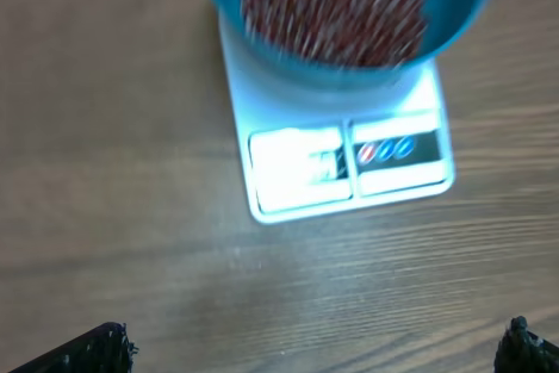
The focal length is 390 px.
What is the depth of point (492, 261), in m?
0.301
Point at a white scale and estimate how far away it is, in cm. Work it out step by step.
Position in the image: (346, 149)
Endpoints: (236, 121), (440, 87)
Size in the image = √((440 - 236)² + (121 - 87)²) = 207 px
Actual size ≈ 15.4 cm
Depth = focal length · actual size / size in the image = 390 · 15.4 / 207 = 29.0 cm
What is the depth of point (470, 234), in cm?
30.2
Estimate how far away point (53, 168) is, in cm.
27.4
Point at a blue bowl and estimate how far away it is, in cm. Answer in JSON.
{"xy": [443, 13], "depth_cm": 25.1}
